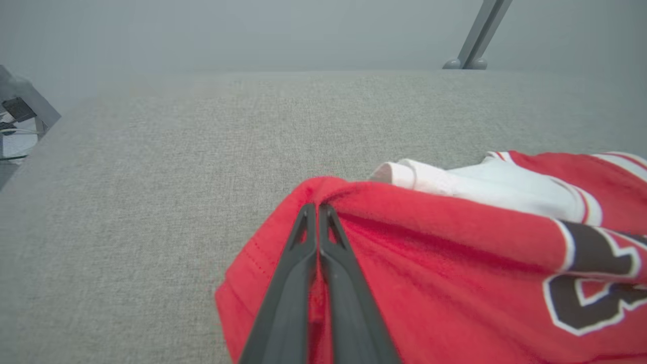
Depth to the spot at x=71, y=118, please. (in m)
0.20 m
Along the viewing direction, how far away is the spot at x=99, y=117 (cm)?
20 cm
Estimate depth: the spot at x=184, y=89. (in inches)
9 in
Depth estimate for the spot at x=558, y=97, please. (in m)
0.22 m
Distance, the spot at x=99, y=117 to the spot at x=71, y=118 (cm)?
3 cm
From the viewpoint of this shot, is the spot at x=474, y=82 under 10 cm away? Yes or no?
No
